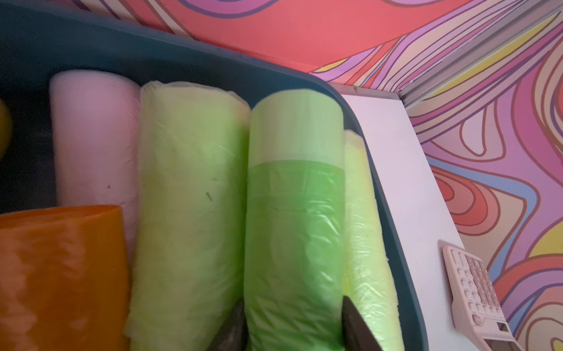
Prompt: Looking at this photo, what's the depth of point [36, 237], in centimetres?
Response: Approximately 7.5 centimeters

Prompt: Which one's further back, the pink calculator at pixel [479, 300] or point [472, 61]?
Response: Point [472, 61]

Prompt: For this image, is the box wall at pixel [407, 318] less than 10 centimeters away from the camera?
Response: No

Prompt: How much distance separates the camera from point [505, 161], in centimetres?
Response: Approximately 39.5 centimeters

Prompt: Verify: point [217, 297] has smaller depth from the camera than point [223, 5].
Response: Yes

Prompt: Please tell me the depth of point [14, 313] as seen from the camera. I need it in centimetres.
Response: Approximately 7.1 centimeters

